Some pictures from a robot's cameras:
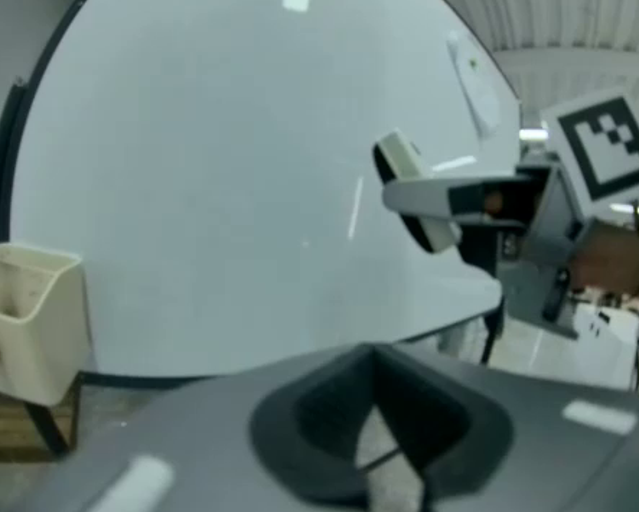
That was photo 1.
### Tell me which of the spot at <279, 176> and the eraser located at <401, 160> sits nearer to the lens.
The closer one is the eraser located at <401, 160>.

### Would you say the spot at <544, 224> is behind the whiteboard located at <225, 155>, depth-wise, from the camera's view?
No.

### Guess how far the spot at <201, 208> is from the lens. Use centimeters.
It's about 23.4 centimetres away.

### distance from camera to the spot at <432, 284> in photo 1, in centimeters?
Maybe 42.3 centimetres.

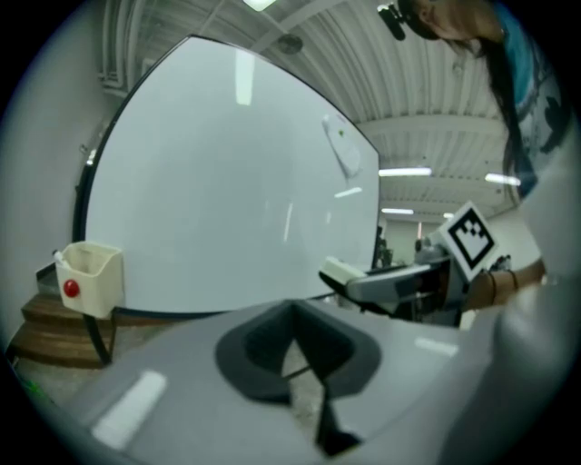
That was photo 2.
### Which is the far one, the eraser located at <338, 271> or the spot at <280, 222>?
Farther: the spot at <280, 222>

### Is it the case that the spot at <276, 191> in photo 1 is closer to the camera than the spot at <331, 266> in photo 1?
Yes.

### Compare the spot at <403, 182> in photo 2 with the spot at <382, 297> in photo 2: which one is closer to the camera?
The spot at <382, 297> in photo 2, I think.

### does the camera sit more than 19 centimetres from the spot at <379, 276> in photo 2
No.

